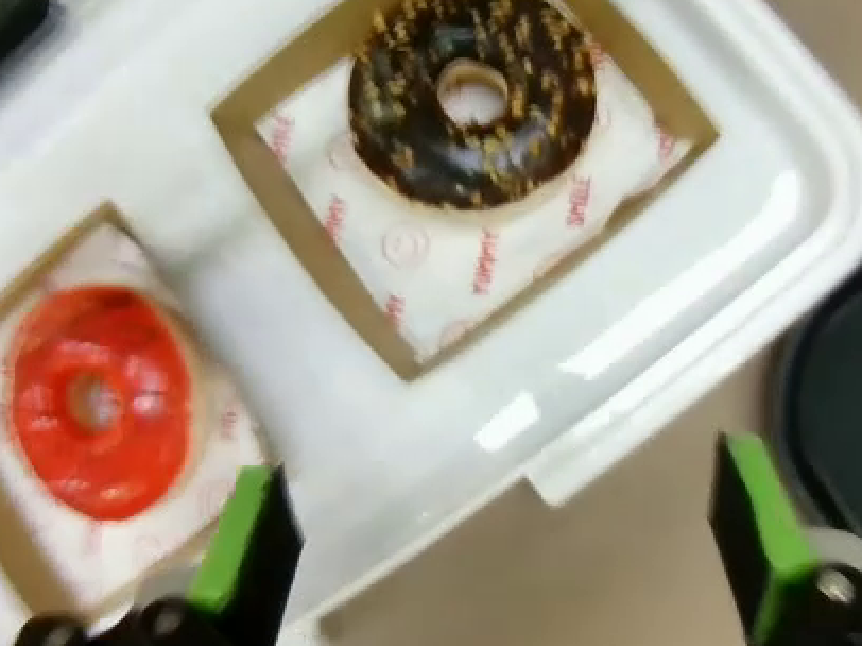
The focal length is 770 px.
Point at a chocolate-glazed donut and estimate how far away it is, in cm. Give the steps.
Position in the image: (508, 37)
Edge pixels: (349, 97), (595, 97)
Size in the image = 595 - 349 = 246 px
Actual size ≈ 8.9 cm
Depth = focal length · actual size / size in the image = 770 · 8.9 / 246 = 27.9 cm
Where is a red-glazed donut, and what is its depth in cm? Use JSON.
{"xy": [102, 402], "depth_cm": 28.4}
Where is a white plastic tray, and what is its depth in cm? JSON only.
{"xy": [102, 122], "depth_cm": 32.9}
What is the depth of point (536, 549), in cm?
27.8
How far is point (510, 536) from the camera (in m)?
0.281
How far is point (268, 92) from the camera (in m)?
0.297
